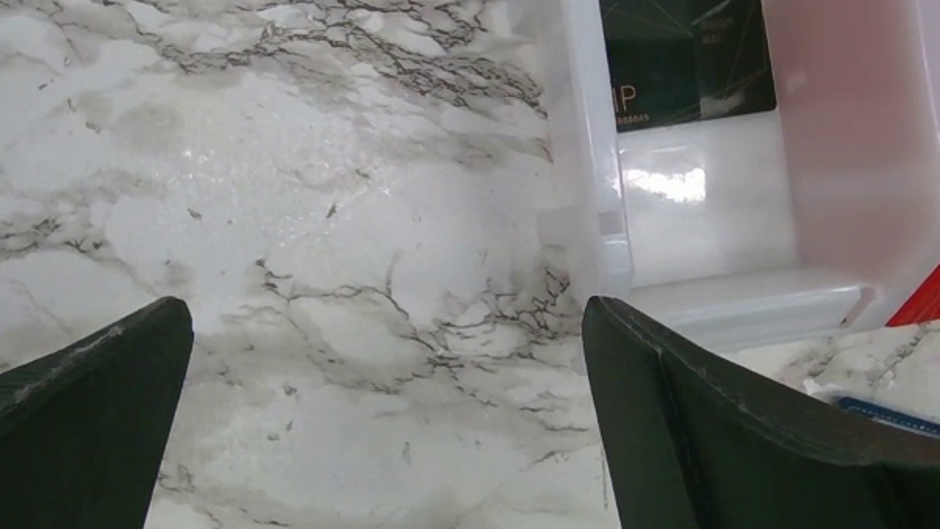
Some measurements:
With x growing to the right, is centre_x minus the black card seen at column 685, row 27's x greater than zero? No
Pulling the black card seen at column 685, row 27 to centre it in the picture: is the leading edge its left or right side? Left
Which half of the photo would a careless crop have to discard to lose the white bin seen at column 764, row 226, left or right? Right
